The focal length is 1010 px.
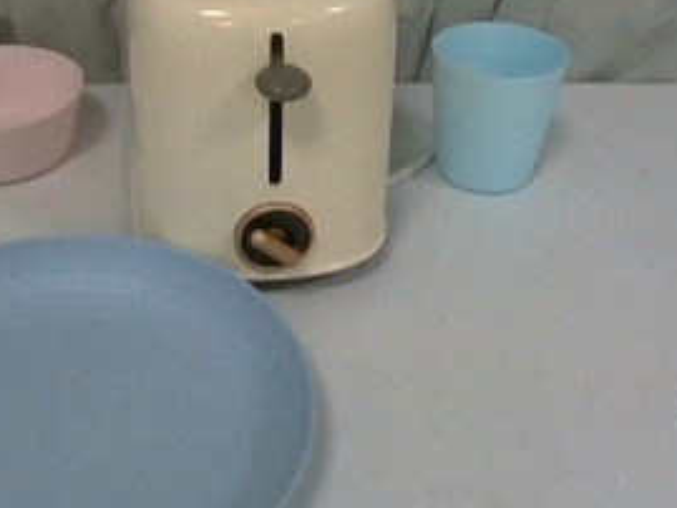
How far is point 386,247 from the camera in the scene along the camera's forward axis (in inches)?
22.30

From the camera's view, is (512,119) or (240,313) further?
(512,119)

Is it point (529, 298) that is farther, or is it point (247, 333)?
point (529, 298)

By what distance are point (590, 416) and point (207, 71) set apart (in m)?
0.228

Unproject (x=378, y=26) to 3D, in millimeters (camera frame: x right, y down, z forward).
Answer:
(18, -105, 461)

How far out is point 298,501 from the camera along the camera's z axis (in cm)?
42.0

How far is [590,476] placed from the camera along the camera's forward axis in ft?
1.470

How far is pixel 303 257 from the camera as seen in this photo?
1.657ft

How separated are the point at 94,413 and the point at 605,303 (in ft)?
0.872

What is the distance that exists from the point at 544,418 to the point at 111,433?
0.190 metres

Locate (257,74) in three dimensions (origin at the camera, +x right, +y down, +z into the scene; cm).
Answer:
(-3.5, -7.8, 43.0)

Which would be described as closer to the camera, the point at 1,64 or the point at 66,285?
the point at 66,285

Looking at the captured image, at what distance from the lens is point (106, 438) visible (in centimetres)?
42.8

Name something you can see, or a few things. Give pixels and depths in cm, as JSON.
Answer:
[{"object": "blue plate", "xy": [59, 433], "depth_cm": 42.6}]

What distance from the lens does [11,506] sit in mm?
395

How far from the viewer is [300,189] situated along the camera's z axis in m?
0.483

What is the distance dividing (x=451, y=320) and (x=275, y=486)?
155 mm

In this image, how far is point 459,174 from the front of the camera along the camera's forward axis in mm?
613
